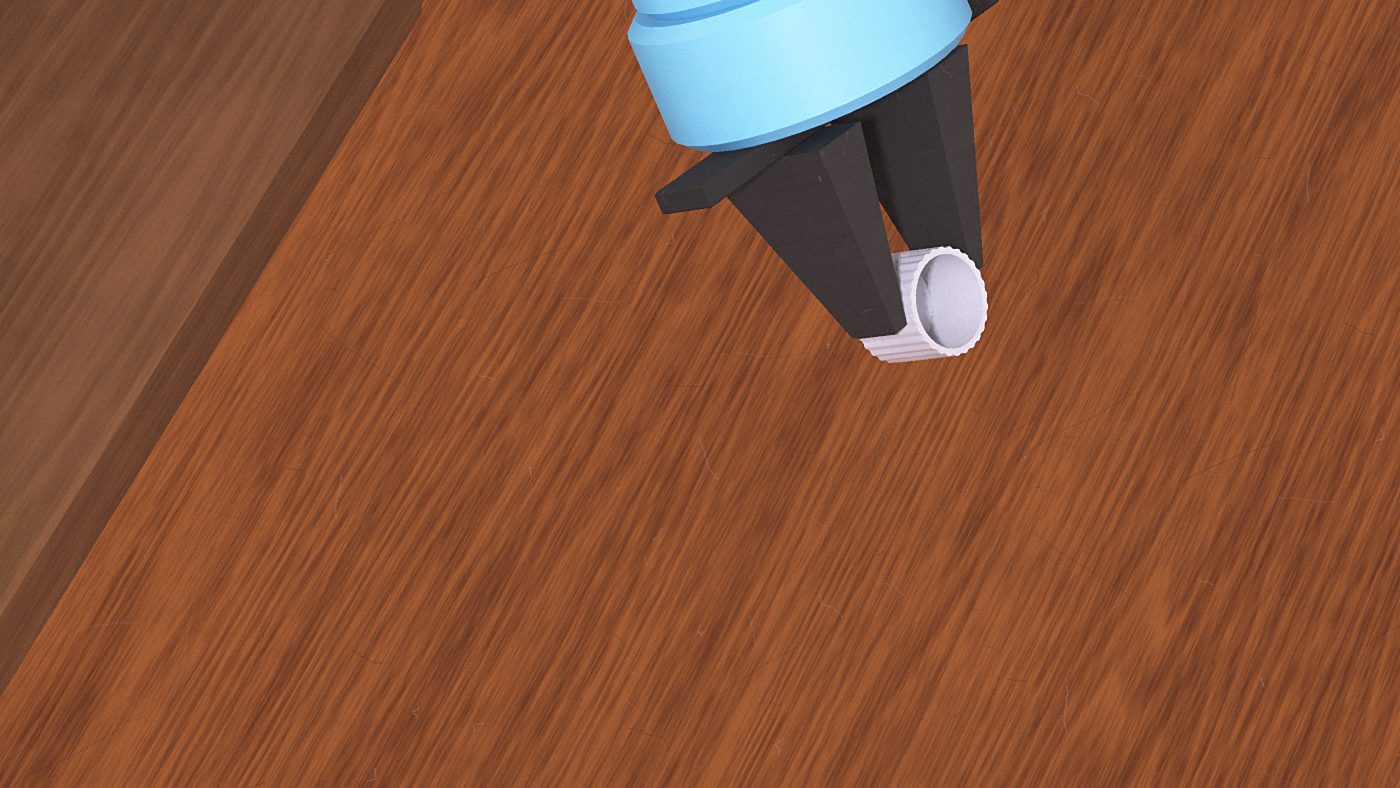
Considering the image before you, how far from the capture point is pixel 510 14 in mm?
2887

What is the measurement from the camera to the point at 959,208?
59.38 inches

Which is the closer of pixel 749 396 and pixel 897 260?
pixel 897 260

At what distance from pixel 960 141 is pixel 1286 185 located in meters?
1.31

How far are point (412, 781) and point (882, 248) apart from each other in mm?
1110

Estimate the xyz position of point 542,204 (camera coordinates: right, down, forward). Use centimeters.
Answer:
(-7.3, -8.8, 280.0)

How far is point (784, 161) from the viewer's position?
1474 millimetres

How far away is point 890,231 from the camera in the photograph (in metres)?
2.79

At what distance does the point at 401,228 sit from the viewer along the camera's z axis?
279.0 centimetres

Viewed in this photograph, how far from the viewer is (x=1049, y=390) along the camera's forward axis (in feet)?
8.91

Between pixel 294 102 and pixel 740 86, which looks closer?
pixel 740 86

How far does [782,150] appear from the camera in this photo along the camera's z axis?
4.830 ft

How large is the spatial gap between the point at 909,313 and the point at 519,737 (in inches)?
43.49

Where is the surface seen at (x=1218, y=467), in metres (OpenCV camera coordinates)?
(0.231, 0.033, 2.683)

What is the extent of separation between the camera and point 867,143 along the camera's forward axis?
4.978ft

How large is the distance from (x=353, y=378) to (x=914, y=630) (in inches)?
11.52
